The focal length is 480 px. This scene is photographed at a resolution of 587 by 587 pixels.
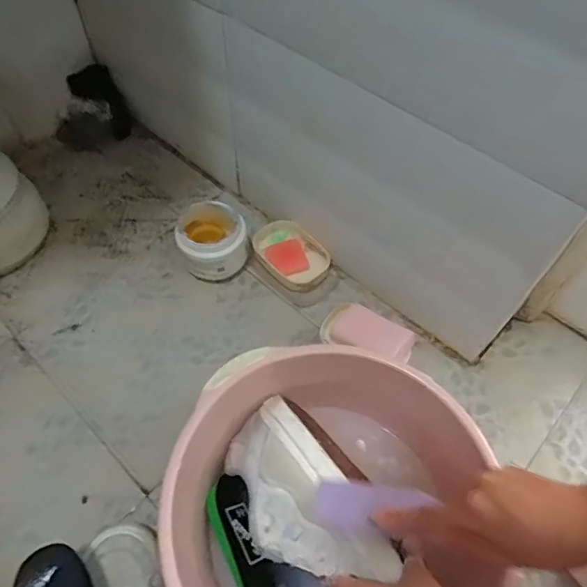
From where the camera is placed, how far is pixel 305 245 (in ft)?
2.441

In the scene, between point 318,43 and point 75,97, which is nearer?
point 318,43

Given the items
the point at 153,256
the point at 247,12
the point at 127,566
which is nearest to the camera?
the point at 127,566

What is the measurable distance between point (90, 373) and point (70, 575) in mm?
267

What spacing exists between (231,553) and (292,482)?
0.311 feet

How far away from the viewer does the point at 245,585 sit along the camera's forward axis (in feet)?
1.488

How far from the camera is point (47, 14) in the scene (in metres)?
0.796

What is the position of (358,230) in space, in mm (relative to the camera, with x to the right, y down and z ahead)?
(86, -83, 626)

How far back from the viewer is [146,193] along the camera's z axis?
2.749ft

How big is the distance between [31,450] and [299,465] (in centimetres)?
34.5

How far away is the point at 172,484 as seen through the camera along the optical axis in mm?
431

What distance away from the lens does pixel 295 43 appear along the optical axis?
51.0 cm

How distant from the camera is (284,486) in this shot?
457mm

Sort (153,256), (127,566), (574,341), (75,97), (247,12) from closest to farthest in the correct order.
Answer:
(127,566) < (247,12) < (574,341) < (153,256) < (75,97)

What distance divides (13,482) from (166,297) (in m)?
0.298

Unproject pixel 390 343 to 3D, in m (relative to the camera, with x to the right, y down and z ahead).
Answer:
(0.123, 0.063, 0.602)

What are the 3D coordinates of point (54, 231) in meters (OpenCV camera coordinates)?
(-0.388, -0.100, 0.772)

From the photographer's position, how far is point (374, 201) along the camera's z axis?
22.61 inches

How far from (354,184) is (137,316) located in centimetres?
35.9

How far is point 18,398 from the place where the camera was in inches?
24.31

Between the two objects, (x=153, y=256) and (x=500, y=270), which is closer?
(x=500, y=270)

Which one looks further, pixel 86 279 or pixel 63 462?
pixel 86 279

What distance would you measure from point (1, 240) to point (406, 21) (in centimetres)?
61.0
